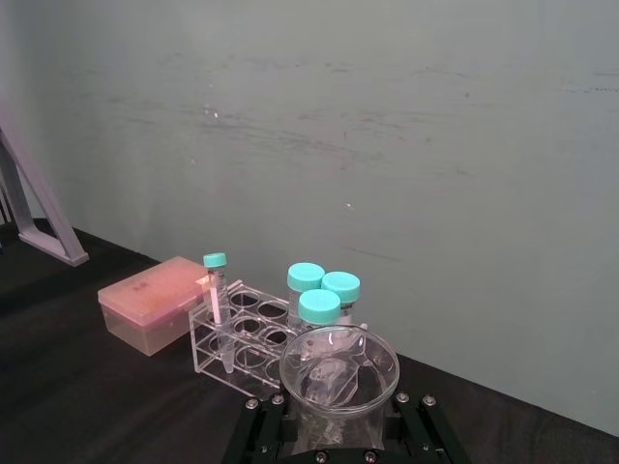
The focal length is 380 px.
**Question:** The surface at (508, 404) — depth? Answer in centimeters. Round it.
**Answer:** ~36 centimeters

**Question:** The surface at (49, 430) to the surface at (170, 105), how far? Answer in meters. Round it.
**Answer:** ~0.71 meters

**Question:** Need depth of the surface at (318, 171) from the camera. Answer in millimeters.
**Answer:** ~722 millimeters

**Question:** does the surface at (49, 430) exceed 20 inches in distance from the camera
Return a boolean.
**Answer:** False

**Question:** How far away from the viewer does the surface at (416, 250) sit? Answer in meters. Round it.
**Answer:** ~0.68 meters

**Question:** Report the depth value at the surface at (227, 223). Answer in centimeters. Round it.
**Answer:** ~89 centimeters

